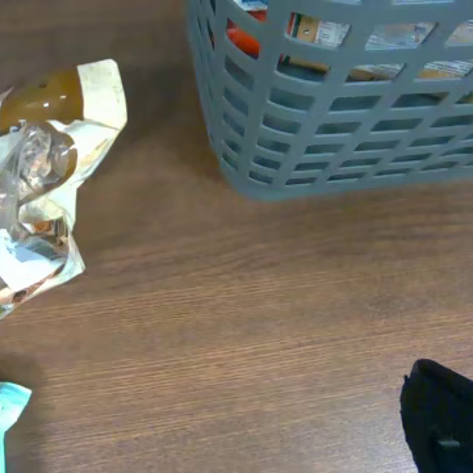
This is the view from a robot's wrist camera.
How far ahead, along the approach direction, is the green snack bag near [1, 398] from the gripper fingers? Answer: 11.8 cm
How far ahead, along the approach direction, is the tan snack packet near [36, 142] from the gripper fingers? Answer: 22.5 cm
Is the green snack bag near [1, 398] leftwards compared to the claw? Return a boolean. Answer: true
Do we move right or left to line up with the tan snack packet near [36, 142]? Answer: left
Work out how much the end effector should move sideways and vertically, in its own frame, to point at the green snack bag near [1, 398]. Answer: left by 11.9 cm, down by 13.0 cm
